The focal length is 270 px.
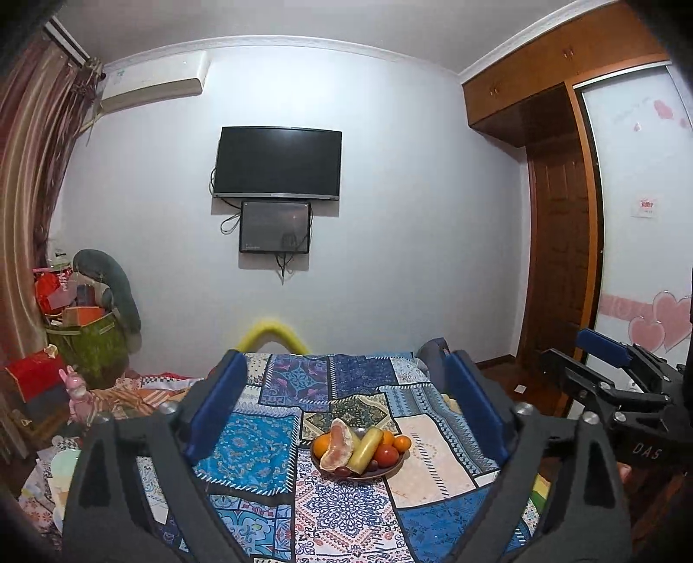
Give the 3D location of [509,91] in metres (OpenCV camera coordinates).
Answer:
(1.119, -1.298, 1.241)

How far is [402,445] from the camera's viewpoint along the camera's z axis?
1.503 ft

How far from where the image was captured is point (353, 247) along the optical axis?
1.627 meters

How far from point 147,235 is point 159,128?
718 mm

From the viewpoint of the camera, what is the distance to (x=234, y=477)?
0.362 metres

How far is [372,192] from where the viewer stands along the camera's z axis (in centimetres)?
161.5

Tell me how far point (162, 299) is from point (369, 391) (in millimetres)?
1363

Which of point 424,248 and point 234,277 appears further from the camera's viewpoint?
point 424,248

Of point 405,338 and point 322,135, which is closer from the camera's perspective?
point 322,135

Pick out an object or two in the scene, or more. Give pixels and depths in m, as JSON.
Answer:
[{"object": "yellow-green banana", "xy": [366, 444], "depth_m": 0.438}, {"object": "red tomato", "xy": [386, 455], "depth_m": 0.429}, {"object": "yellow foam arch", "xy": [271, 328], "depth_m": 1.524}, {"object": "patchwork bedspread", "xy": [256, 451], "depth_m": 0.449}, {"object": "wooden wardrobe", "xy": [559, 260], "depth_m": 1.645}, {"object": "TV", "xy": [277, 163], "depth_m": 1.375}]

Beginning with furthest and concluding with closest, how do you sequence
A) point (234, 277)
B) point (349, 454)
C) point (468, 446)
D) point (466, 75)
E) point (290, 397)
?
point (466, 75) → point (234, 277) → point (290, 397) → point (468, 446) → point (349, 454)

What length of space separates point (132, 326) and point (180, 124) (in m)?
1.305

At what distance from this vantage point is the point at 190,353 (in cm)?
142.6

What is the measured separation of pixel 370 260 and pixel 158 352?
1.525 metres

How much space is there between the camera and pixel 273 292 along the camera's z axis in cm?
153.3

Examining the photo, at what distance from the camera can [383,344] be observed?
5.775 feet

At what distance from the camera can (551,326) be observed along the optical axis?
1694 mm

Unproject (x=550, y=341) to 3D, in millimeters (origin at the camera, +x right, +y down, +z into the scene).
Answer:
(1683, 517, 1690)
